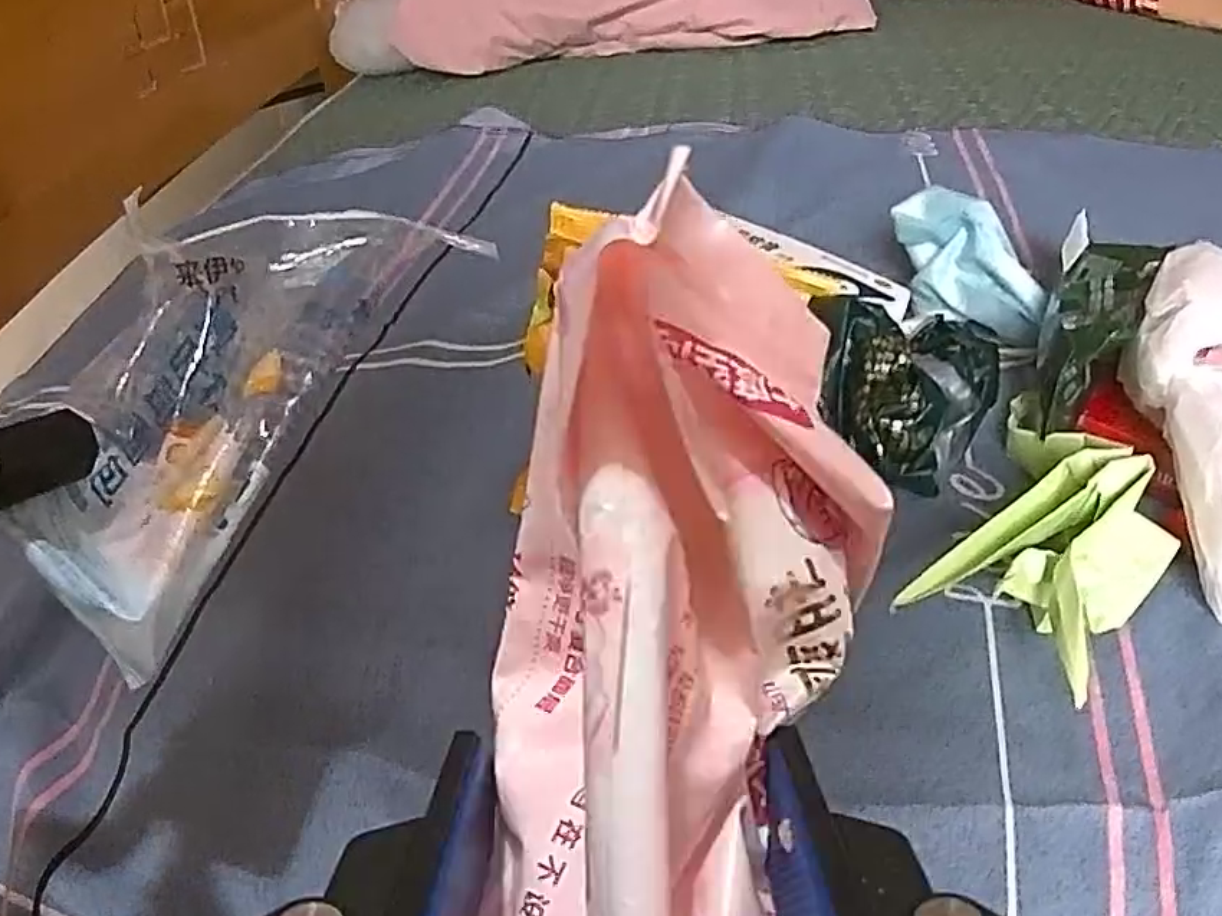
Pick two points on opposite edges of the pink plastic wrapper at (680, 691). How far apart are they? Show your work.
Physical size ≈ 4.3 cm
Edge pixels: (493, 662), (801, 711)
Size in the image = sqrt((801 - 493)^2 + (711 - 662)^2) = 312 px
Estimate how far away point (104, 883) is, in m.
0.229
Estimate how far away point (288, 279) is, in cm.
23.1
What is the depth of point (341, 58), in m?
0.902
